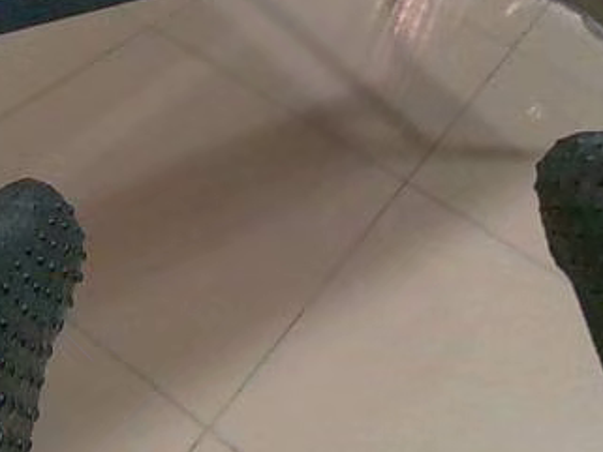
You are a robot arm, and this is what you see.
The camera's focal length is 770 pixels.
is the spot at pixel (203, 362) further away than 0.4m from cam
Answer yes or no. yes
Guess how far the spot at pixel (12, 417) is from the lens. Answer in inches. about 3.0in
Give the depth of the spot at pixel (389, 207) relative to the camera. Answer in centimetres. about 110.1cm
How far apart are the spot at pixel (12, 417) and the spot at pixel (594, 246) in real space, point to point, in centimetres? about 6.5cm
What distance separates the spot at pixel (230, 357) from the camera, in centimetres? about 91.8cm
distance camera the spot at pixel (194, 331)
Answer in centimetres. about 92.3cm
